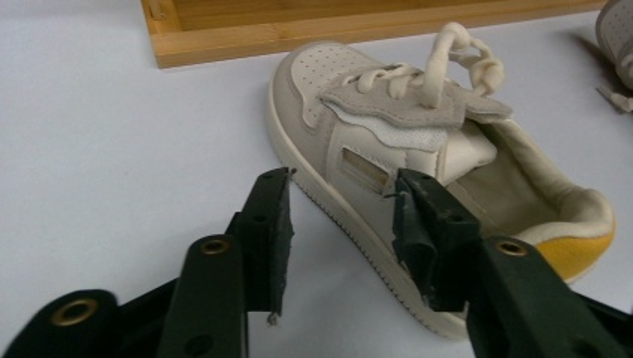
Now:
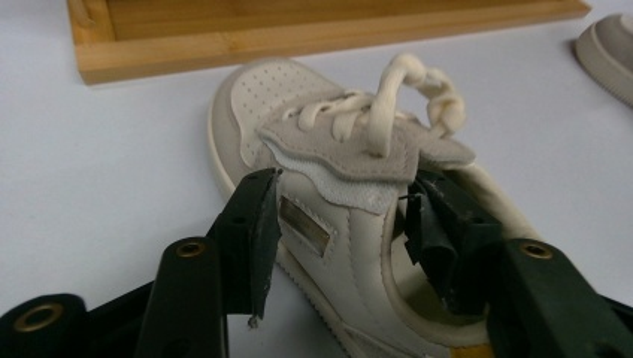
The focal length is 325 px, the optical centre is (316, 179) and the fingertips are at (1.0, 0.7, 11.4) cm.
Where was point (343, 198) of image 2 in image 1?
[401, 142]
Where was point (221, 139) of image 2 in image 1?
[283, 107]
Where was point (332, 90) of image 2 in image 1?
[379, 66]
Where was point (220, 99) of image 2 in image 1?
[280, 74]
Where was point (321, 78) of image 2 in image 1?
[368, 58]
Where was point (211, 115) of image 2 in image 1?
[272, 89]
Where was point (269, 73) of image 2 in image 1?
[323, 53]
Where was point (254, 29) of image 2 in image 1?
[300, 20]
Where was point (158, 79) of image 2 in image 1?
[220, 64]
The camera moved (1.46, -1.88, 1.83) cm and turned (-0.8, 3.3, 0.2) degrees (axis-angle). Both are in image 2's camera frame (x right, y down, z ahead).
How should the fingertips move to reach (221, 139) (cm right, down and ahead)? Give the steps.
Same point in image 1: (283, 107)
Lens distortion: small
With the camera's turn undone = (283, 107) rotated by (0.8, -3.3, -0.2) degrees = (264, 102)
Parallax in x = 264 - 221 = 43 px
Pixels from centre = 264 - 316 = -52 px
Depth = (focal length * move right - pixels from centre * move ahead) / parallax = (325 * 1.46 - (-52) * 1.83) / 43 = (474.5 - (-95.16)) / 43 = 569.66 / 43 = 13.2 cm
Right of the camera = (x - centre x) * depth / focal length = (221 - 316) * 13.2 / 325 = -3.9 cm
Down from the camera = (y - centre y) * depth / focal length = (139 - 179) * 13.2 / 325 = -1.6 cm
From the fingertips = (right, down, depth) - fingertips = (-3.9, -1.6, 13.2) - (1.0, 0.7, 11.4) = (-4.9, -2.3, 1.8) cm
Would closing now pinch that exact spot? no
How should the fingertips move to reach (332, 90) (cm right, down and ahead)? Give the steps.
Same point in image 1: (379, 66)
Lens distortion: small
With the camera's turn undone = (379, 66) rotated by (0.8, -3.3, -0.2) degrees = (360, 62)
Parallax in x = 360 - 332 = 28 px
Pixels from centre = 360 - 316 = 44 px
Depth = (focal length * move right - pixels from centre * move ahead) / parallax = (325 * 1.46 - 44 * 1.83) / 28 = (474.5 - 80.52) / 28 = 393.98 / 28 = 14.1 cm
Right of the camera = (x - centre x) * depth / focal length = (332 - 316) * 14.1 / 325 = 0.7 cm
Down from the camera = (y - centre y) * depth / focal length = (90 - 179) * 14.1 / 325 = -3.9 cm
From the fingertips = (right, down, depth) - fingertips = (0.7, -3.9, 14.1) - (1.0, 0.7, 11.4) = (-0.3, -4.6, 2.7) cm
Would closing now pinch that exact spot? no
